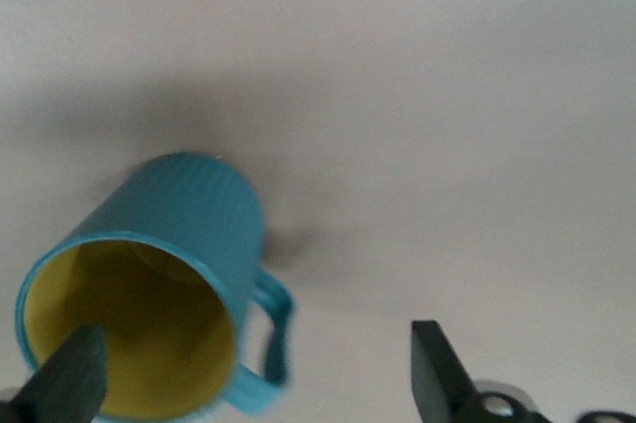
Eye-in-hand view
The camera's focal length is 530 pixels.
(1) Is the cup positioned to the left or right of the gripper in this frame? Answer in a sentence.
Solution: Measured against the claw, the cup lies left.
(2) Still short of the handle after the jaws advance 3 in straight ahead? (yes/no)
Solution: no
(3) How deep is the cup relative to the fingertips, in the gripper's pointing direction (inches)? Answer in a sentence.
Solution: The remaining forward travel before the fingers are even with the cup is 4.0 in.
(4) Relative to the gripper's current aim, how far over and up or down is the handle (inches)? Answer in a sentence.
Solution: Depth aside, aligning with the handle needs a move of 0.2 in left and 1.9 in down.
